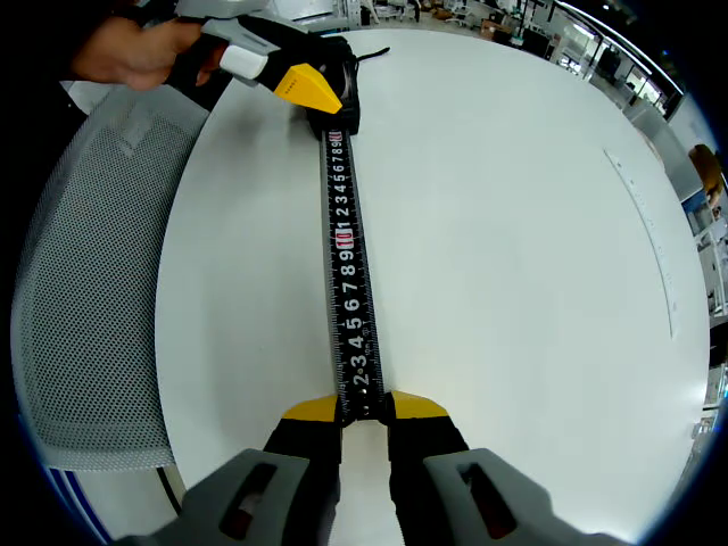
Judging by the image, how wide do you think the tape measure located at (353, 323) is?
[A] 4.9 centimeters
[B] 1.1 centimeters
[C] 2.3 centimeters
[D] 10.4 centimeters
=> [C]
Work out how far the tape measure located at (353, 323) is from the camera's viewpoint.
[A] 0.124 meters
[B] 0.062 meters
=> [A]
